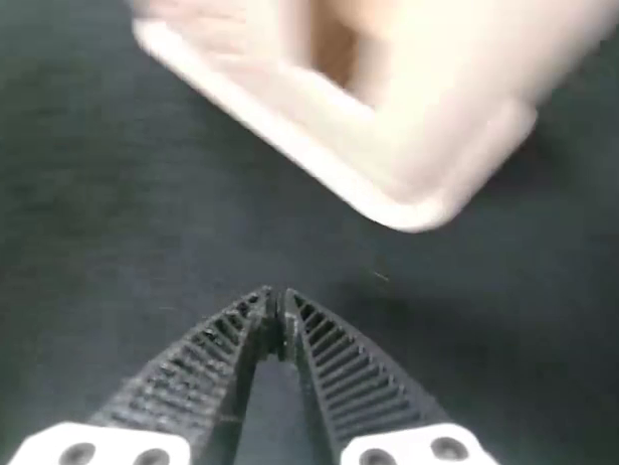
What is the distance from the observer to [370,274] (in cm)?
15.4

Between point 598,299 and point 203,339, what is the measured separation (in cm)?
12.7

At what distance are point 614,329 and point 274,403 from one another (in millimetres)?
112

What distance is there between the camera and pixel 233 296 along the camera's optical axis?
0.510ft

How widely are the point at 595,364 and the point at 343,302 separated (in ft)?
0.271

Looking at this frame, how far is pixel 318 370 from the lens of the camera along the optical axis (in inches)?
3.80

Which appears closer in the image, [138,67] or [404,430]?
[404,430]

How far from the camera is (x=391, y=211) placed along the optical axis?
155 millimetres

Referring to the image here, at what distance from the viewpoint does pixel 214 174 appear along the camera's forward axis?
16.6 cm

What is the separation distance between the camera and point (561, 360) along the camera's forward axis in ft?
0.473

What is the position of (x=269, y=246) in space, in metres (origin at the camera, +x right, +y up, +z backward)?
(-0.014, -0.005, -0.158)

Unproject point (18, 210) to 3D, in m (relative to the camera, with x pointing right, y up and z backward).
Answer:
(-0.105, 0.008, -0.167)

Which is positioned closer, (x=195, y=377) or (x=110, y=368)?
(x=195, y=377)

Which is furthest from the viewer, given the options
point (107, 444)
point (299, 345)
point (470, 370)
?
point (470, 370)

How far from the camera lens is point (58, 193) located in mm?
168

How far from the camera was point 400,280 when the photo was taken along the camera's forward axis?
0.501ft

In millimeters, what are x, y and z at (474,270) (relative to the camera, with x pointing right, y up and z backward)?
(56, -13, -152)

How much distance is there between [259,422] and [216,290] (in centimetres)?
4.5

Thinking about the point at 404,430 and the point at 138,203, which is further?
the point at 138,203

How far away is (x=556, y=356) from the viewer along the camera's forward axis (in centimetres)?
14.4

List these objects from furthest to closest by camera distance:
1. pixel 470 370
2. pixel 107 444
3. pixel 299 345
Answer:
pixel 470 370, pixel 299 345, pixel 107 444

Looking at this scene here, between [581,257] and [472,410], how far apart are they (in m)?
0.063
